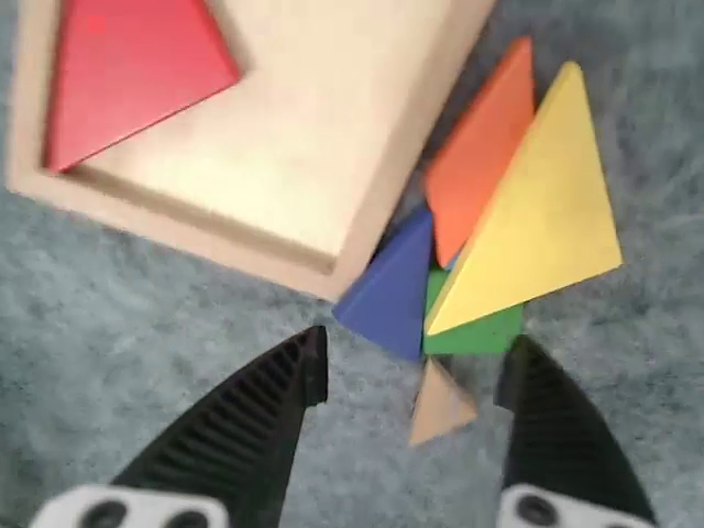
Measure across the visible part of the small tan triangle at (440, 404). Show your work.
Physical size ≈ 2.5 cm
Edge pixels: (416, 400), (477, 412)
Size in pixels = √((477 - 416)² + (412 - 400)²) = 62 px
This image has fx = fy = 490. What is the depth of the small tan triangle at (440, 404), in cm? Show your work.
Distance = focal length × physical size / size in pixels = 490 × 2.5 / 62 = 19.8 cm
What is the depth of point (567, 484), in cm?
8.1
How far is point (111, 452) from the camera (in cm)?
22.6
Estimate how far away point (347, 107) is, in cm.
15.6
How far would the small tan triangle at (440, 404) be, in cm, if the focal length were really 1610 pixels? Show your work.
Distance = focal length × physical size / size in pixels = 1610 × 2.5 / 62 = 64.9 cm
